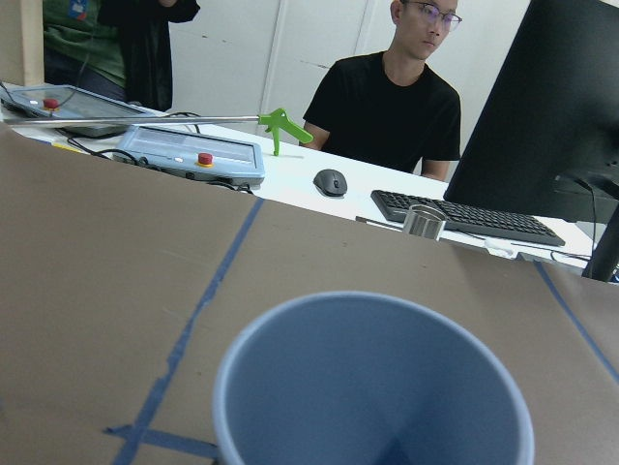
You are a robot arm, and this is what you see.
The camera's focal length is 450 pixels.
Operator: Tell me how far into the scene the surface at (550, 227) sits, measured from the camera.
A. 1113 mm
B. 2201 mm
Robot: A. 1113 mm
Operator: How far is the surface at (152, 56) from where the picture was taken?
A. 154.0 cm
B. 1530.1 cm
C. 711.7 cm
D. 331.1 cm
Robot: A. 154.0 cm
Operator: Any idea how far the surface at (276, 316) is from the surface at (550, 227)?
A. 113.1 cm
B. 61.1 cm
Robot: A. 113.1 cm
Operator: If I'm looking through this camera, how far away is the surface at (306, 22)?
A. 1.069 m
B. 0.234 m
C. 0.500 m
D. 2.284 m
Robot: D. 2.284 m
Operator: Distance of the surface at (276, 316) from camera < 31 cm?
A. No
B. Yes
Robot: B. Yes
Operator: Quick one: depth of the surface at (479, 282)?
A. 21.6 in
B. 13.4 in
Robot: A. 21.6 in
